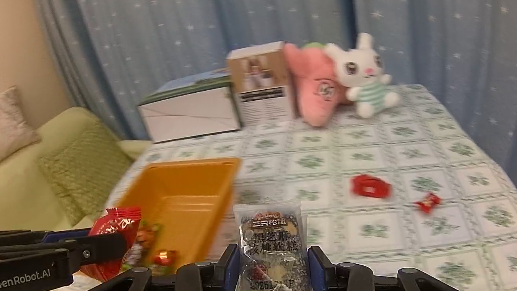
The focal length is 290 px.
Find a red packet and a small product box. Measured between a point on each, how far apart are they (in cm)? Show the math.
Red packet: at (120, 220), depth ≈ 26.0 cm
Small product box: at (258, 69), depth ≈ 63.4 cm
Difference across the image ≈ 32.6 cm
Depth difference = 63.4 - 26.0 = 37.4 cm
Straight-line distance = √(difference across the image² + depth difference²) = √(32.6² + 37.4²) = 49.6 cm
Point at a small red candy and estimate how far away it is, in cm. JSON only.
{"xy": [364, 185], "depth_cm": 43.9}
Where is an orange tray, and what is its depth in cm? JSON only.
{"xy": [184, 196], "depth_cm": 54.3}
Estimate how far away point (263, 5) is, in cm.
80.1
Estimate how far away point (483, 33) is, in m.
0.589
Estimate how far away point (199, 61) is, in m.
1.002
